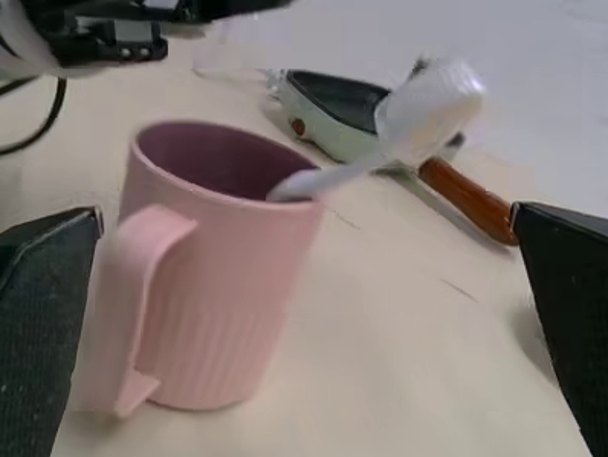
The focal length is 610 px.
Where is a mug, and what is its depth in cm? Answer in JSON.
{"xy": [203, 260], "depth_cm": 20.4}
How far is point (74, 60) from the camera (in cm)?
24.4
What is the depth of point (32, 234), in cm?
7.9
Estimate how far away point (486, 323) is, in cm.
38.4
